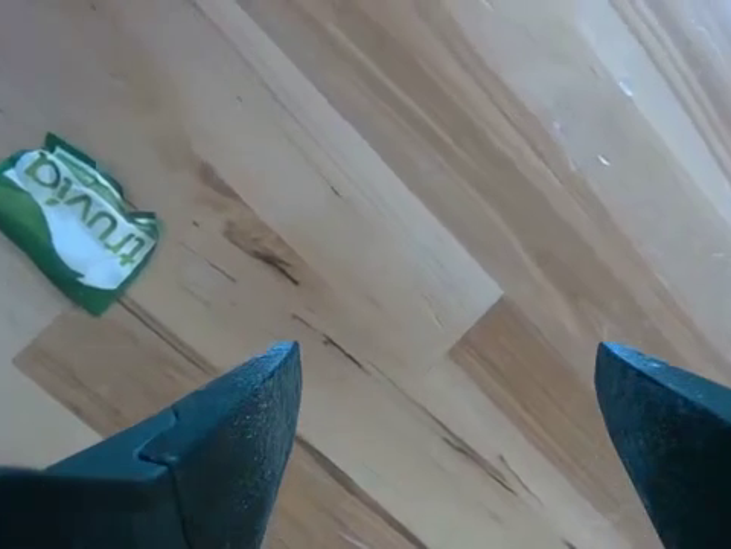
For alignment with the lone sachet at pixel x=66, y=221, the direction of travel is left.
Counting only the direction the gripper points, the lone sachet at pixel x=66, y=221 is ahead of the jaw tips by 0.05 meters.
